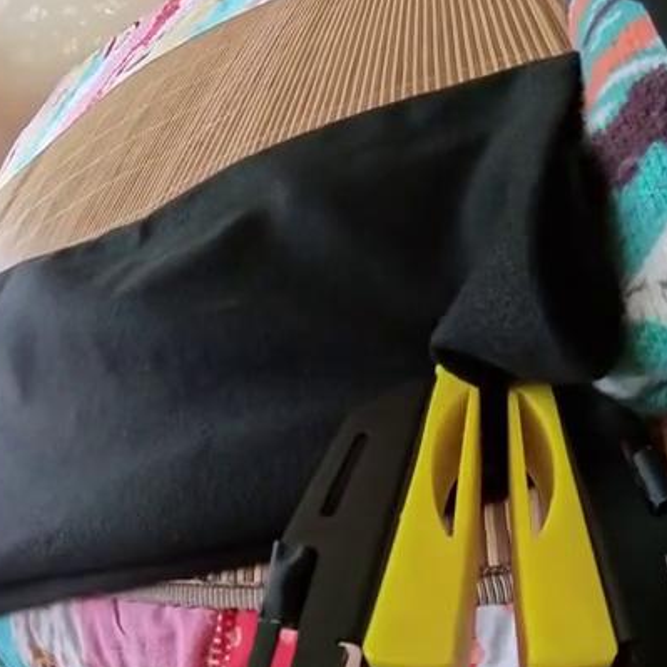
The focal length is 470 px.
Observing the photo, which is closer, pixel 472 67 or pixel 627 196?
pixel 627 196

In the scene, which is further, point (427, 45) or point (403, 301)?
point (427, 45)

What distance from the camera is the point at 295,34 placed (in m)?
0.470

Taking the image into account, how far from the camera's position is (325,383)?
17.9 cm

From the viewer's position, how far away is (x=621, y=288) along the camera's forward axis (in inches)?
3.82

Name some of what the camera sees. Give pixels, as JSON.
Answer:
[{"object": "black pants", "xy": [234, 303]}]

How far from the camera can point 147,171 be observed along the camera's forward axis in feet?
1.466

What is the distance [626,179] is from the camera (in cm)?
10.0

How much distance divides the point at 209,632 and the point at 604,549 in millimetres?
159

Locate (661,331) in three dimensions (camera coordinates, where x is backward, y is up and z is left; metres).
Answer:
(-0.084, 0.002, -0.070)

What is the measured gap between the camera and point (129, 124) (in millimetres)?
589

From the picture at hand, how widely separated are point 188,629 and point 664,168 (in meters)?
0.222

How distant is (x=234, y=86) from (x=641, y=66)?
448 mm

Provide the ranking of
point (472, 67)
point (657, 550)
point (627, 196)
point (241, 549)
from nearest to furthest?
point (657, 550) → point (627, 196) → point (241, 549) → point (472, 67)

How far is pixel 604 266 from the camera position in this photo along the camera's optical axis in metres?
0.103

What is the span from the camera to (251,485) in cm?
17.3

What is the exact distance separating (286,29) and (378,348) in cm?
48.7

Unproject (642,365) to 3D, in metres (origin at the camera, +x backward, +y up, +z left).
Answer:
(-0.090, -0.006, -0.070)
